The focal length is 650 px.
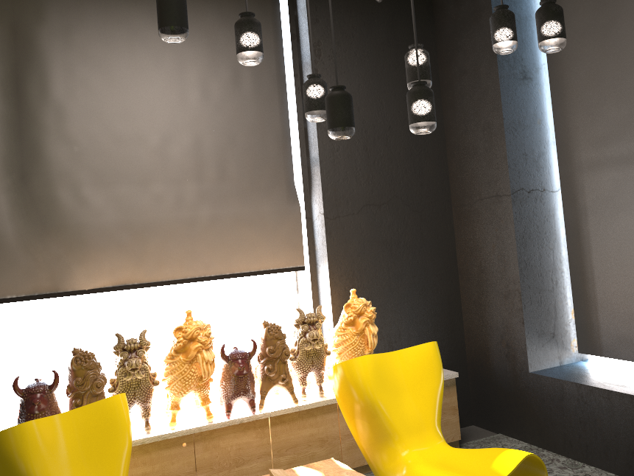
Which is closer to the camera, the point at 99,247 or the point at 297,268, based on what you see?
the point at 99,247

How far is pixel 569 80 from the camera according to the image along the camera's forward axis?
174 inches

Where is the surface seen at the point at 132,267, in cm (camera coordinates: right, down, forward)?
(-119, 19, 427)

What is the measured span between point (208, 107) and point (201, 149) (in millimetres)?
296

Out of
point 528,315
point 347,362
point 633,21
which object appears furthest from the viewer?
point 528,315

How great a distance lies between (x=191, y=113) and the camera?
14.6 feet

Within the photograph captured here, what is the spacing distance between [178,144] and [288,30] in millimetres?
1234

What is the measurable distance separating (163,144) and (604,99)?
293 cm

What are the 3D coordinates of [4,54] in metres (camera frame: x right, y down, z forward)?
(-1.93, -1.13, 4.00)

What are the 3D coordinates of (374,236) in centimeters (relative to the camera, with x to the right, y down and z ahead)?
(42, -1, 476)

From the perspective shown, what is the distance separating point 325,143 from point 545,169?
1572mm

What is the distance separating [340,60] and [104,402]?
286cm

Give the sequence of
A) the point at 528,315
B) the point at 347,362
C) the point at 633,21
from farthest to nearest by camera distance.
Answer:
the point at 528,315 > the point at 633,21 > the point at 347,362

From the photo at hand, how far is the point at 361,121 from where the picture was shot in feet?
15.6

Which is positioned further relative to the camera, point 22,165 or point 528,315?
point 528,315

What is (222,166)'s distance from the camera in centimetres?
453

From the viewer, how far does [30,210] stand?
158 inches

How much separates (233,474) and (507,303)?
215cm

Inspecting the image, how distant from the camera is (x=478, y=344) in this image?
4.91 metres

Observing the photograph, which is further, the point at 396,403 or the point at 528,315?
the point at 528,315

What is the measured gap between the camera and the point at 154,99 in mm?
4352

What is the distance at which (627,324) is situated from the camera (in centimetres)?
418

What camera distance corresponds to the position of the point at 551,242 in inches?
180
